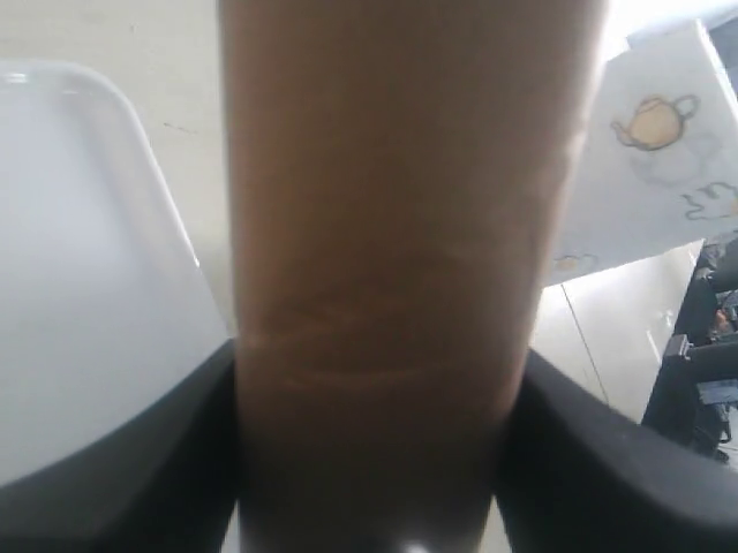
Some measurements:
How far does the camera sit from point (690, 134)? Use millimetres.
About 188 mm.
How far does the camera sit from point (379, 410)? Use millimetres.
About 85 mm.
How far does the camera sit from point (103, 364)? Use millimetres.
About 247 mm.
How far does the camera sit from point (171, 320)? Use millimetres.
About 276 mm.
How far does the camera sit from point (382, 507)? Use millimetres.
About 92 mm.
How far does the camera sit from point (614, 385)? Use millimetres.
About 736 mm.
